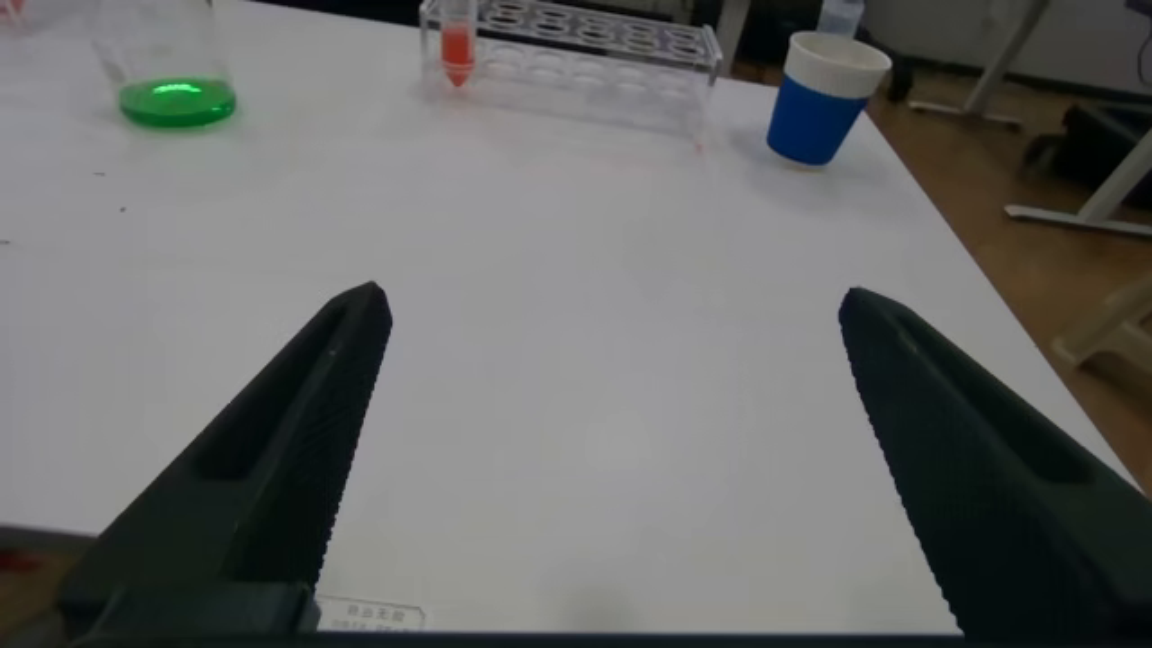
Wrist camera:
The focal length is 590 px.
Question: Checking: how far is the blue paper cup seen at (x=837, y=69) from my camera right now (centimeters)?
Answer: It's roughly 43.5 centimeters from the lens.

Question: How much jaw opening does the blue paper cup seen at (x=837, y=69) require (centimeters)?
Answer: 6.6 centimeters

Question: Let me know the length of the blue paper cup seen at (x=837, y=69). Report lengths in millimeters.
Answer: I make the blue paper cup seen at (x=837, y=69) about 101 millimeters.

